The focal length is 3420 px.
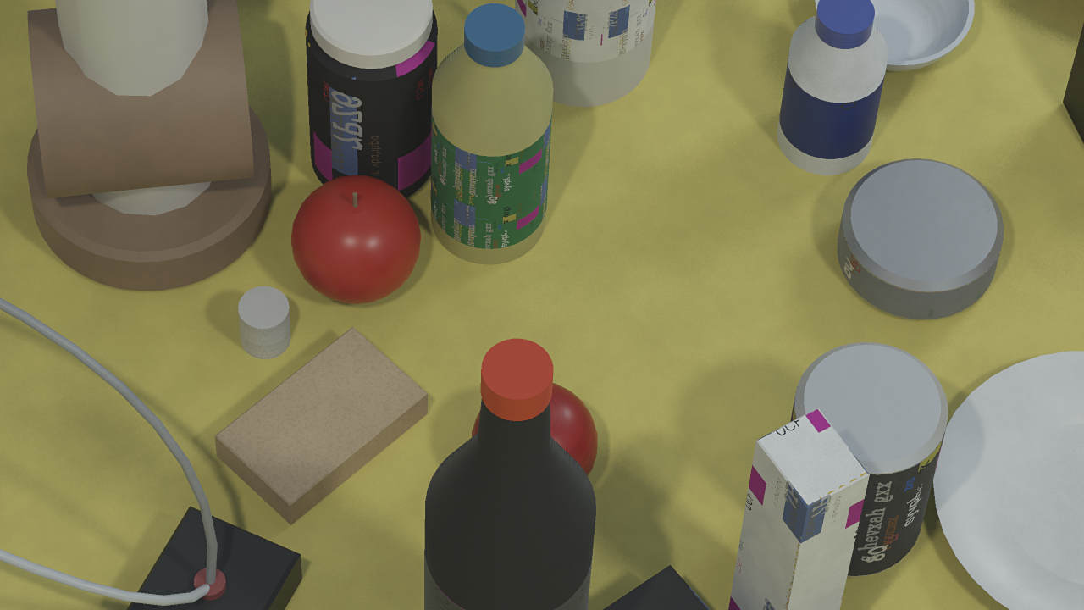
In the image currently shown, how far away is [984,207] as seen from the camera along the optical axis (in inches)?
70.80

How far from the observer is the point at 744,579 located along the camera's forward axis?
1.65m

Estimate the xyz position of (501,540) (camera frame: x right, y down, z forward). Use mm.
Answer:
(-17, 102, 1484)

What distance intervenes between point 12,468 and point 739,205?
0.41 meters

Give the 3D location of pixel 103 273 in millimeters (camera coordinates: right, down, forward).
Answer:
(-228, -17, 1782)

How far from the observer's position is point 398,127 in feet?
5.80

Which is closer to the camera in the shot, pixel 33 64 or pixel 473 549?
pixel 473 549

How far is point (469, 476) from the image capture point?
1478 millimetres

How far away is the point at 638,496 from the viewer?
68.37 inches

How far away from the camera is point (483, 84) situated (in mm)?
1702

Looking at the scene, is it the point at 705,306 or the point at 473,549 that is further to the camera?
the point at 705,306

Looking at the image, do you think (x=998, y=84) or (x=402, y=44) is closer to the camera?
(x=402, y=44)

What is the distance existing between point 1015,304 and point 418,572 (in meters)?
0.35

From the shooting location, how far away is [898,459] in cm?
162.5

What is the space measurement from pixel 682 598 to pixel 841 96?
0.971 feet

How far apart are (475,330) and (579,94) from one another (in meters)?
0.16

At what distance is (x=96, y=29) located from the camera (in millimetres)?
1676
